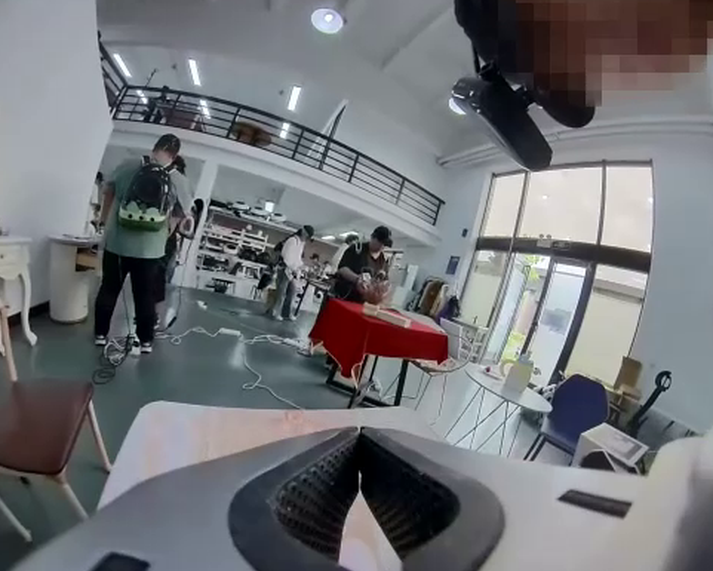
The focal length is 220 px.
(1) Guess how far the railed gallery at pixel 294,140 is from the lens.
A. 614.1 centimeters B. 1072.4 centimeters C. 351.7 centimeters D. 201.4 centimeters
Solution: C
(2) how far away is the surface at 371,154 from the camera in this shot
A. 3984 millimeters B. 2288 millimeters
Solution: A
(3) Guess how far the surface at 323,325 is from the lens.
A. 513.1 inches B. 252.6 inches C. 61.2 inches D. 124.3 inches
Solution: C
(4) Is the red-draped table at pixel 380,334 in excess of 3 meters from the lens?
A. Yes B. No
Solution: B
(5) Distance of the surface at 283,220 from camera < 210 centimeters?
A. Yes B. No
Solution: B
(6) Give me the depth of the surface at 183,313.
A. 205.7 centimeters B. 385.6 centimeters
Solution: A
